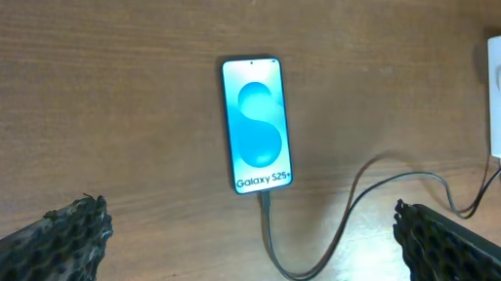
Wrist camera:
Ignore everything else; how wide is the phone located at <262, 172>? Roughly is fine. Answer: Close to 73mm.
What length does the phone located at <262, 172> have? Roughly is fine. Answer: Roughly 158mm.
